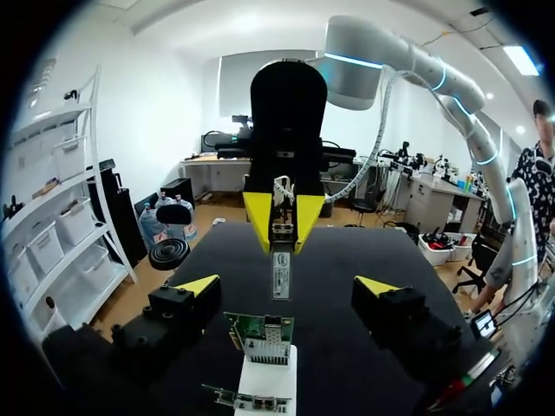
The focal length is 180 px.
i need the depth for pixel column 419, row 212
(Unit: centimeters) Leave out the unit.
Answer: 156.5
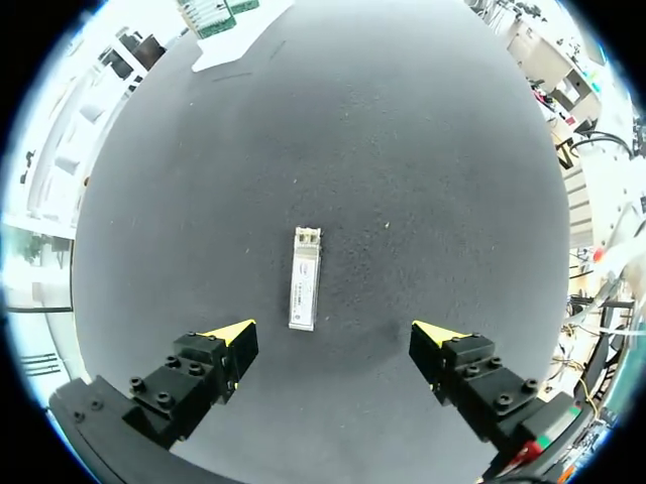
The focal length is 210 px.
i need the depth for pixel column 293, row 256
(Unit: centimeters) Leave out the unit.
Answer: 12.2
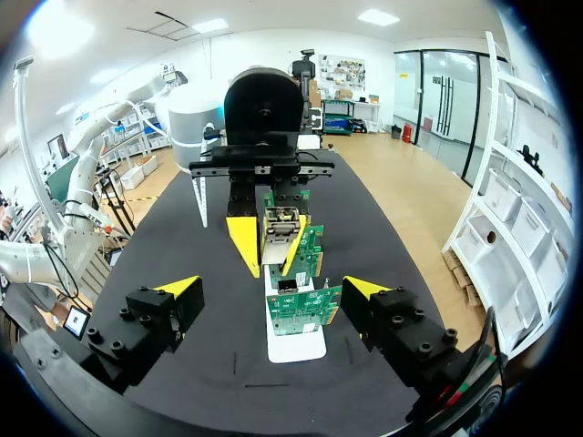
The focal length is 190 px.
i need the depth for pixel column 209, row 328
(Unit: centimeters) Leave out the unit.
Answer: 24.4
